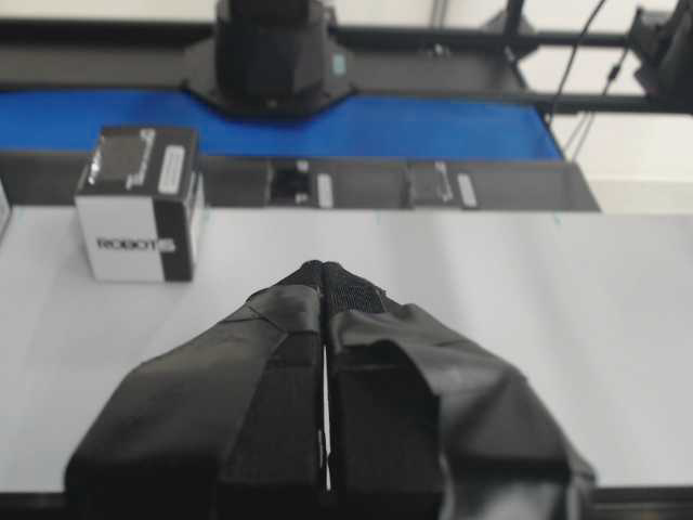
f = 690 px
The spot at x=23, y=452 and the spot at x=514, y=27: how much farther off is the second one in mm? Answer in JSON. -> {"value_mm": 737}
Distance of the spot at x=166, y=337 from the lens in mm? Answer in JSON. -> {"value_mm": 335}
Need depth of the spot at x=40, y=280 from the camera. Measure in mm. Answer in JSON. -> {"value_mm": 358}
Does the spot at x=602, y=346 fall at a range of less than 590mm from the camera? Answer in JSON. -> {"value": true}
What's the distance between the spot at x=602, y=346 and the spot at x=23, y=452 in mm? Answer in JSON. -> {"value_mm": 275}
Find the distance between the spot at x=618, y=233 and the spot at x=166, y=337. Measure in mm. Answer in JSON. -> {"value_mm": 271}
What's the 3D distance the spot at x=40, y=280 to the spot at x=54, y=51 in mm? Answer in JSON. -> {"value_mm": 663}
What's the camera depth reading for the spot at x=54, y=51 in mm? Answer in JSON. -> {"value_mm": 915}
